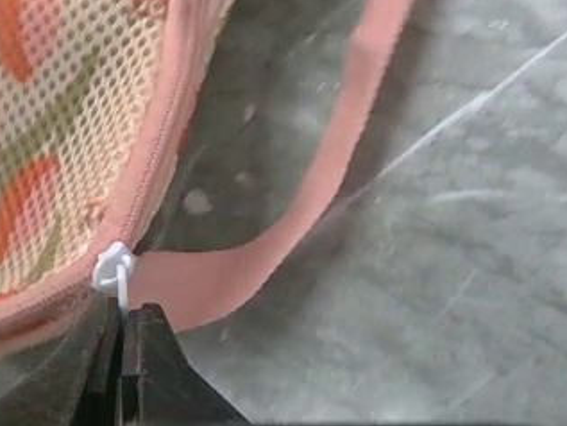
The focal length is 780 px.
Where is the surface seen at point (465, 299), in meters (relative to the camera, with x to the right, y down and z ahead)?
(0.041, 0.020, 0.190)

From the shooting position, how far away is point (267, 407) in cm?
20.7

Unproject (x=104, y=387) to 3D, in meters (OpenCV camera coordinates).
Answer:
(-0.023, 0.022, 0.097)

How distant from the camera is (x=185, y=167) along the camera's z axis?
0.221 meters

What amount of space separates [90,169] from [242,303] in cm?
5.3

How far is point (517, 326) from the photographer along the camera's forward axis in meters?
0.185

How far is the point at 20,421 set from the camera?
0.270 feet

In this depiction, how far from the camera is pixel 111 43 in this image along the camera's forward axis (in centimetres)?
17.8

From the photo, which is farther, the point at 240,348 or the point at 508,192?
the point at 240,348

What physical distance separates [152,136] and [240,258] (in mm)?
50

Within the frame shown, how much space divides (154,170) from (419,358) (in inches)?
3.09

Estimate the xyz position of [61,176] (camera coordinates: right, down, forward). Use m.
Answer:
(-0.054, -0.009, 0.181)

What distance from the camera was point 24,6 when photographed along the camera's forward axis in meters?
0.186

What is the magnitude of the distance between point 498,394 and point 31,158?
0.123 m

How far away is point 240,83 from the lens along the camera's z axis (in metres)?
0.216

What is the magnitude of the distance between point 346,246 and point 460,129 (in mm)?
39

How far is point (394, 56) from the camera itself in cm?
20.1

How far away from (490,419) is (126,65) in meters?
0.117

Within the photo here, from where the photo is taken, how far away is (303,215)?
20.6cm
